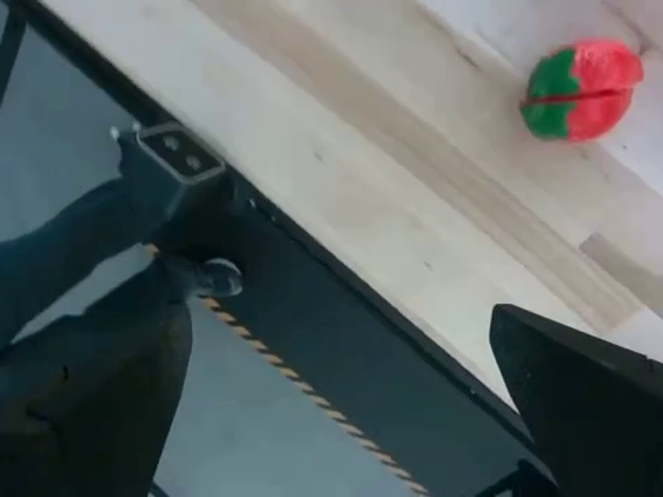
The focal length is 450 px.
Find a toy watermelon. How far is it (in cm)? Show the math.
Pixel: (584, 78)
Opposite edges: (582, 42), (582, 140)
Size in the image = 140 − 42 = 98 px
True size ≈ 4.0 cm
Depth = focal length × true size / size in the image = 450 × 4.0 / 98 = 18.4 cm
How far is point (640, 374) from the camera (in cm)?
7.0
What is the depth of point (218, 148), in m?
0.290
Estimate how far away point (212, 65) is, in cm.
27.5
